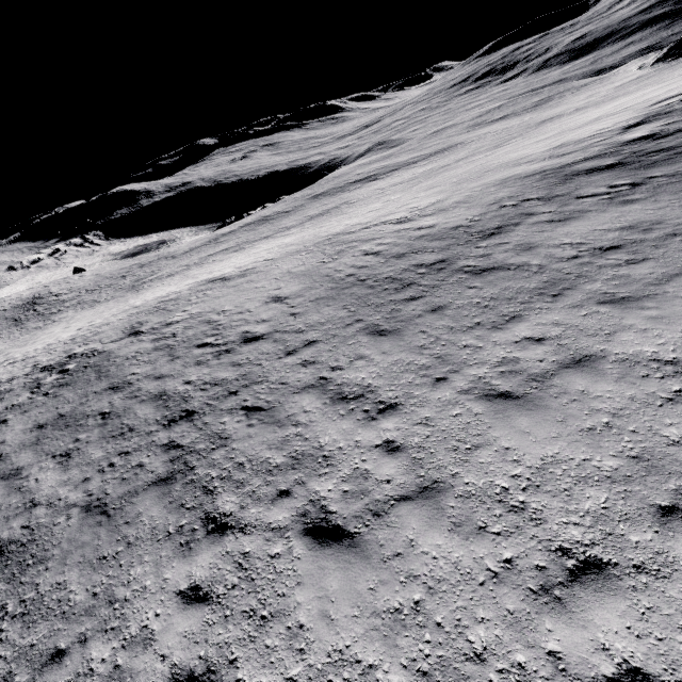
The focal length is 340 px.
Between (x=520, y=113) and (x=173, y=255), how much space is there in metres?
59.8

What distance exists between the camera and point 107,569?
21.1 ft

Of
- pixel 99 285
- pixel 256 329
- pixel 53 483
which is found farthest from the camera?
pixel 99 285

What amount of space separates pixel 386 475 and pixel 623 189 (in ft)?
46.7

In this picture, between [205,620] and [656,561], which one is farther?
[205,620]

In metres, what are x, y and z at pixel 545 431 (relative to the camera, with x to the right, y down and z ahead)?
(3.50, 1.54, 5.85)

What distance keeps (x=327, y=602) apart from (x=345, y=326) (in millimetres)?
7483

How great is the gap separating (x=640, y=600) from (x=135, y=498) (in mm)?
8879

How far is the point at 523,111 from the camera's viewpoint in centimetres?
5572

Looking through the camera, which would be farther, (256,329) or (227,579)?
(256,329)

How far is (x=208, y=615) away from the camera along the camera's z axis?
204 inches

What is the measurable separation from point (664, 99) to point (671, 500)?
92.8ft

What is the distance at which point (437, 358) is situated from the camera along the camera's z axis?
837cm

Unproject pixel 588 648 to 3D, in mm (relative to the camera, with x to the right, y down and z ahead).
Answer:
(2628, 3261, 3617)

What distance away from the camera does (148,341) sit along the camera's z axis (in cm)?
1545

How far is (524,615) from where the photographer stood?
13.1 feet

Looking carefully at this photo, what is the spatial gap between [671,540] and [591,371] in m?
3.16

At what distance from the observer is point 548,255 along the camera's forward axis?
10.6 meters

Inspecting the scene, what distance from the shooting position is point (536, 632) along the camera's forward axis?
3850 millimetres

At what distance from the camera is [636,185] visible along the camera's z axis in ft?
41.2

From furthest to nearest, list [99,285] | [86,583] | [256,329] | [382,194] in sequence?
[99,285]
[382,194]
[256,329]
[86,583]

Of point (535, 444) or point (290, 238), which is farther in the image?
point (290, 238)

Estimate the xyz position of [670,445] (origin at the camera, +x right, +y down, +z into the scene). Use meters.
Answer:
(4.82, 1.53, 4.98)
